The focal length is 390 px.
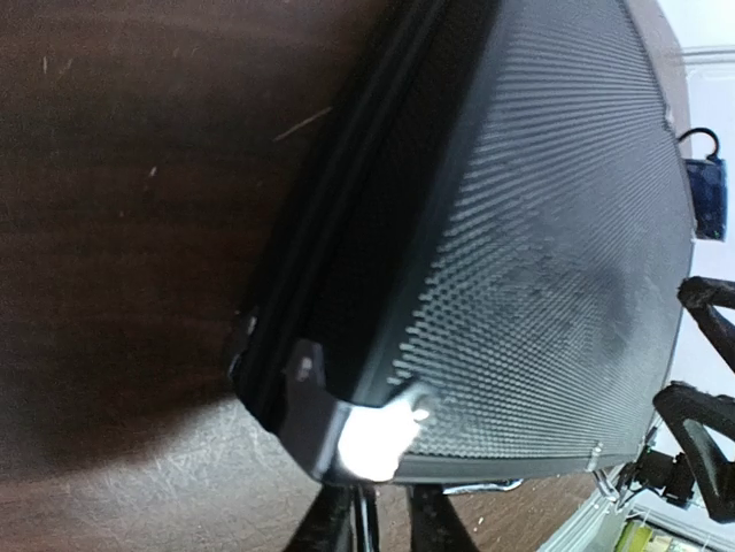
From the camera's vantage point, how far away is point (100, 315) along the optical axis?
0.277 ft

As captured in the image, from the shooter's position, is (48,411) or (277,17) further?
(277,17)

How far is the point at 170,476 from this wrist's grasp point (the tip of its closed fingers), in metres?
0.067

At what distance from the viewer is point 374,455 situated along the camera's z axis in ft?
0.207

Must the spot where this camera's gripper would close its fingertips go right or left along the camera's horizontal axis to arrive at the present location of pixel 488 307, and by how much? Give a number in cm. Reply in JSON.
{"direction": "right", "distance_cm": 2.2}

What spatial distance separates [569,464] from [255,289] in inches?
5.09

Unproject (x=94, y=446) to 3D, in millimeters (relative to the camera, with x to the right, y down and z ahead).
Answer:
(-82, 46, 85)

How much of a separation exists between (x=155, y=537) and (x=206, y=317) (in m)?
0.081

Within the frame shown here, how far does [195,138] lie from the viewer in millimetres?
93

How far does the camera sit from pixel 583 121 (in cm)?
9.5

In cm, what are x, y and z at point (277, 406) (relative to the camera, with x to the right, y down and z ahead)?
(-2.0, 2.4, 7.3)

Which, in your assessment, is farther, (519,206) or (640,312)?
(640,312)

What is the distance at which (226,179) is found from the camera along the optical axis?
0.100 meters

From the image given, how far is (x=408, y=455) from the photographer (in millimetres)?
69

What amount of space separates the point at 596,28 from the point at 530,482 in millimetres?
284

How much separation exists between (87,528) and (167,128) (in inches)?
4.94

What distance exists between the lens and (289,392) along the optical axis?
0.071 meters

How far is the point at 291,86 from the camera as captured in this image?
10.6 centimetres

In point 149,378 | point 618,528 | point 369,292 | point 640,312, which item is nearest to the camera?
point 369,292

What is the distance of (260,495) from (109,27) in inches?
6.13

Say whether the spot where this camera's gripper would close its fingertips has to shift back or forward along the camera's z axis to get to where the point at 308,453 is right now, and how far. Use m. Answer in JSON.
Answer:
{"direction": "back", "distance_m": 0.032}

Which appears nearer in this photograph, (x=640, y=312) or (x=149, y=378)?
(x=149, y=378)

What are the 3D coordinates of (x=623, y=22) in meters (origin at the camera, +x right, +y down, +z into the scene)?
(0.104, -0.112, 0.114)

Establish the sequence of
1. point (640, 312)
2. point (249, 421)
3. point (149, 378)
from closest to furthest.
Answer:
1. point (149, 378)
2. point (249, 421)
3. point (640, 312)

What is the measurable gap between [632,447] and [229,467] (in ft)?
0.790

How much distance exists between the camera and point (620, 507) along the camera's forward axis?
1.728ft

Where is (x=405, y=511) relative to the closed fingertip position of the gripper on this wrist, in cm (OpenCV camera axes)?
(1.3, 5.7, 7.6)
